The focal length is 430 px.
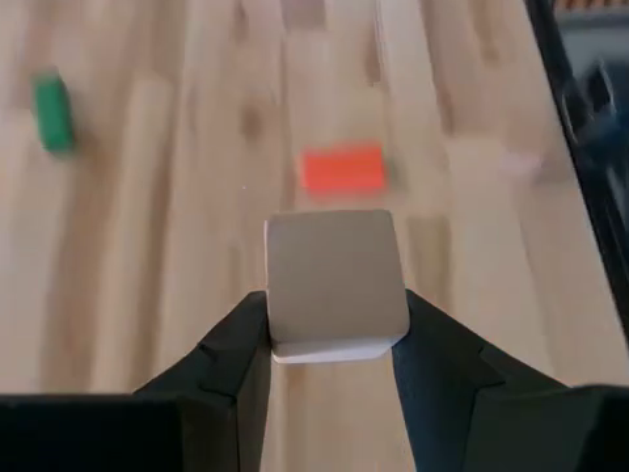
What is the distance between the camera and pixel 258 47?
0.388m

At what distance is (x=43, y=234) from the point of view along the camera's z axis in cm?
32.2

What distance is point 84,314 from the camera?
29.9 cm

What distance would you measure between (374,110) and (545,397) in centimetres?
33.4

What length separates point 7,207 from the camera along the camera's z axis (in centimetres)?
33.1

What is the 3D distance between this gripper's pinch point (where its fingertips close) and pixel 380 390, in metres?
0.193

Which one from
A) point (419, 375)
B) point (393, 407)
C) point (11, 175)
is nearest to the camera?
point (419, 375)

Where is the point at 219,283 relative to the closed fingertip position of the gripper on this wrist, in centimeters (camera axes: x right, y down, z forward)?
(-7.4, 1.5, 19.7)

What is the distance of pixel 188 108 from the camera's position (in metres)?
0.364

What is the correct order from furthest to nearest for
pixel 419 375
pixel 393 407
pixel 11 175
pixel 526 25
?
pixel 526 25
pixel 11 175
pixel 393 407
pixel 419 375

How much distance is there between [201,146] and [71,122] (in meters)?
0.118

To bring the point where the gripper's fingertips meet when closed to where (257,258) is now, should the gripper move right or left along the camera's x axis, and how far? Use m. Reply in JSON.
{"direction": "left", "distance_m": 0.047}

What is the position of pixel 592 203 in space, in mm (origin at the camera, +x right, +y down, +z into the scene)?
(208, -24, 327)

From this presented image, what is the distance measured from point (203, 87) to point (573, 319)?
34.2cm

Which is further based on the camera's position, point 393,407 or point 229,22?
point 229,22

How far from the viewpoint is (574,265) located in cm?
31.0

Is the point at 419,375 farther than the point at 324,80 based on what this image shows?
No

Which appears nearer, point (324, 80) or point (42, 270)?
point (42, 270)

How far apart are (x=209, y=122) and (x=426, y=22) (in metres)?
0.220

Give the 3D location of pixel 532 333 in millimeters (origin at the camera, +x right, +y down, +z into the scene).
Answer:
(147, 66, 293)

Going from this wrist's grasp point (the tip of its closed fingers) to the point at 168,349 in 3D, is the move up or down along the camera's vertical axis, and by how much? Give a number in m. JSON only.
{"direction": "down", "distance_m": 0.059}

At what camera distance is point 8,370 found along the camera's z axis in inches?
11.21

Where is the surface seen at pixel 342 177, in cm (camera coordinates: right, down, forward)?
(2.1, -4.4, 32.1)

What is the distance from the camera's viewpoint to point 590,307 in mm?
299

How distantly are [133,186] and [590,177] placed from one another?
358mm

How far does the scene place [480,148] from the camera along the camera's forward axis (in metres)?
0.346

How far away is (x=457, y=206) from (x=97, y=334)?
0.923 feet
